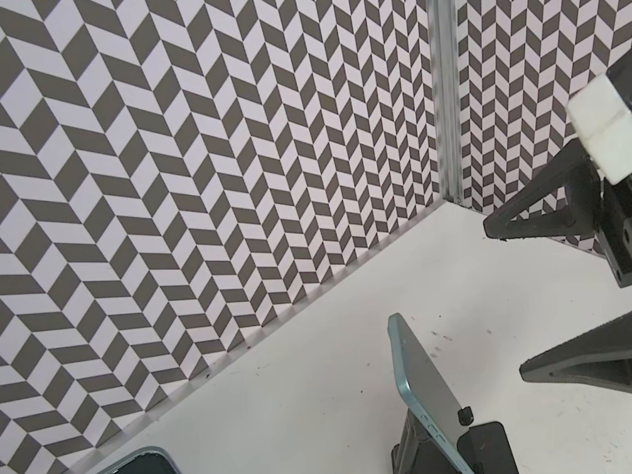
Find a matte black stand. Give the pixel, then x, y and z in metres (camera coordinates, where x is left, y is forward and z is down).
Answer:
(500,462), at (-0.165, 0.347, 0.196)

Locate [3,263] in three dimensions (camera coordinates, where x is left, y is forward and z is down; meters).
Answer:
(0.236, 0.452, 0.025)

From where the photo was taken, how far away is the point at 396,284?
598 mm

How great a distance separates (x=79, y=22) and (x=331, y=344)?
0.355 m

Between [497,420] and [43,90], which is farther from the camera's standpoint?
[43,90]

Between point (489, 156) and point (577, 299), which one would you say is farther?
point (489, 156)

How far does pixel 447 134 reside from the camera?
71.7cm

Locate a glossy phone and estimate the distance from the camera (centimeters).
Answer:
(425, 393), 27.9 centimeters

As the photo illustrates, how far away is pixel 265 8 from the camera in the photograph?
507 mm

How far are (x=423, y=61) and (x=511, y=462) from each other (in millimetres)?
545

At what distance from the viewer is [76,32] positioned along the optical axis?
1.430ft

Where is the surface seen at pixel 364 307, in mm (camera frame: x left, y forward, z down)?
(-67, 577, 91)

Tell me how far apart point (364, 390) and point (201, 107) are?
32.2 centimetres

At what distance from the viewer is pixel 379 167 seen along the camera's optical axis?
2.180 ft

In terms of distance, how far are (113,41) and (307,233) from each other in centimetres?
27.0

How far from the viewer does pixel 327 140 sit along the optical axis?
598 millimetres

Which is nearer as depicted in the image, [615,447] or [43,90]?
[615,447]

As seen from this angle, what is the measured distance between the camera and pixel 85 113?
0.454 m

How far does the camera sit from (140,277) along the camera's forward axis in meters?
0.514
